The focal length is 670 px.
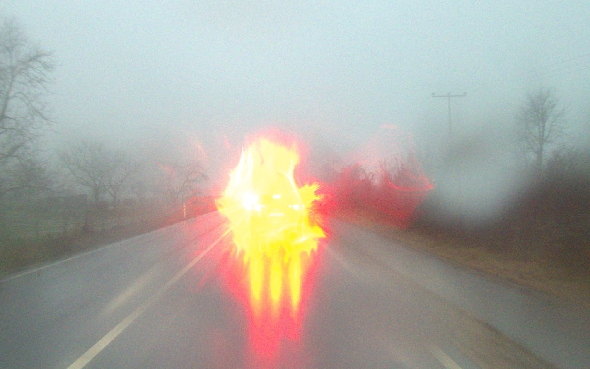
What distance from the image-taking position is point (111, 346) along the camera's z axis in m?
6.85

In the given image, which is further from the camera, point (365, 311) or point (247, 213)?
point (247, 213)

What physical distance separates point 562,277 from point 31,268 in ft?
39.8

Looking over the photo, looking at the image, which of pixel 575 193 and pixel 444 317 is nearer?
pixel 444 317

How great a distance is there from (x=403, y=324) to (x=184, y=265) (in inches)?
247

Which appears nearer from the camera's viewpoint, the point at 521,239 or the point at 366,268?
the point at 366,268

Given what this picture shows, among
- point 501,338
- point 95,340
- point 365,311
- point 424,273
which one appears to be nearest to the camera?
point 95,340

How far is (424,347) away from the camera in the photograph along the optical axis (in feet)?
23.4

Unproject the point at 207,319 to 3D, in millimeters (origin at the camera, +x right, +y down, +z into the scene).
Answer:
(-1063, 1557, 8089)

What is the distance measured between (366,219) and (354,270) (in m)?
28.4

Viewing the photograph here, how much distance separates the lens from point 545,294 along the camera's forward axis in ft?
40.3

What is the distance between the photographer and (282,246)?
2179cm

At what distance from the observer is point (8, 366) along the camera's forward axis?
617 cm

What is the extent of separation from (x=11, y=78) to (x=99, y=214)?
9.40 metres

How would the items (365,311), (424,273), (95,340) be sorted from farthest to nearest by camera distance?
(424,273)
(365,311)
(95,340)

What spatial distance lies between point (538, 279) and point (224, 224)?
1069 cm

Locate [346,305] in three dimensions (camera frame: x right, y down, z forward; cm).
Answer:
(73, 164, 951)

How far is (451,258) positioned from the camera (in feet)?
61.3

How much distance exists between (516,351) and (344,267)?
7975mm

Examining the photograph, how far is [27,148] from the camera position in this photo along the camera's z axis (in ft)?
114

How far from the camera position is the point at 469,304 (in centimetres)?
1056

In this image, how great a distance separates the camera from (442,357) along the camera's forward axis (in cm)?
661

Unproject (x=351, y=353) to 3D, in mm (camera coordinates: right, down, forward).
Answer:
(556, 1603, 6629)
